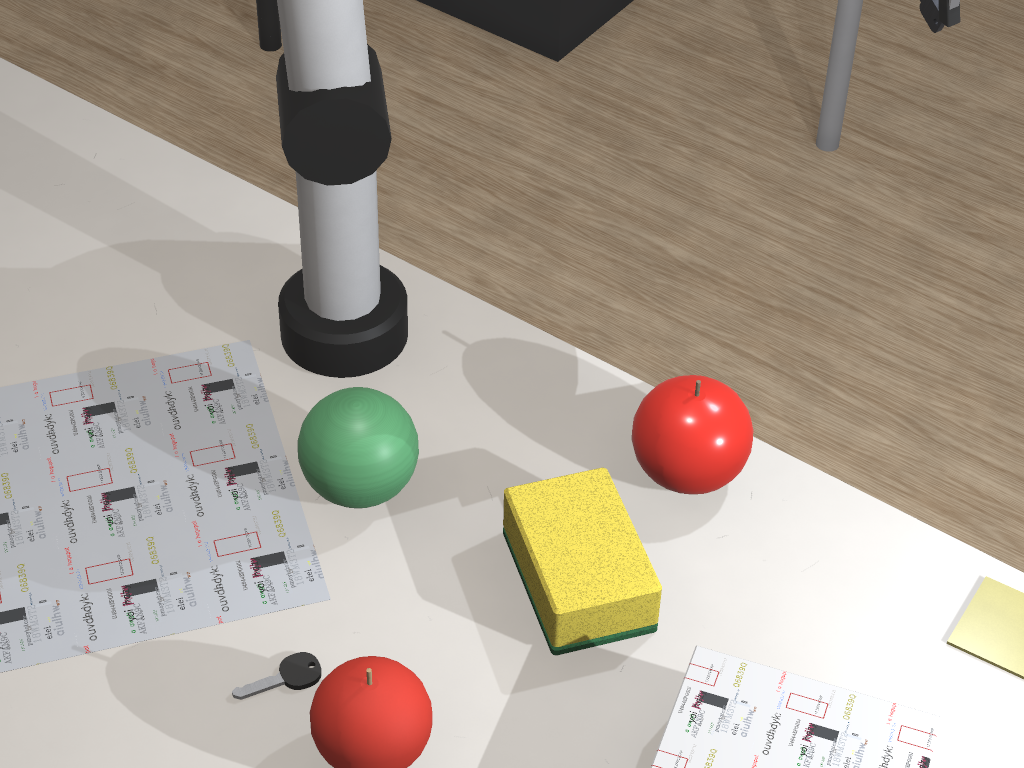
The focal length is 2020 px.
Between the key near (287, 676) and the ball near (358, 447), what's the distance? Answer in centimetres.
12.8 cm

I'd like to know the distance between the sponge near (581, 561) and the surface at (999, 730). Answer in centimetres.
22.8 cm

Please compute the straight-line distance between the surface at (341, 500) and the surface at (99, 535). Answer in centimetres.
13.5 cm

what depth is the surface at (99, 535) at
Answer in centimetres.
110.4 cm

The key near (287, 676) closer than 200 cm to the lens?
yes

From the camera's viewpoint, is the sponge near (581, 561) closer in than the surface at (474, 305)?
yes

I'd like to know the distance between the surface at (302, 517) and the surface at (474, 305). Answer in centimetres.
20.0 cm

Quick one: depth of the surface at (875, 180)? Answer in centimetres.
238.5 cm

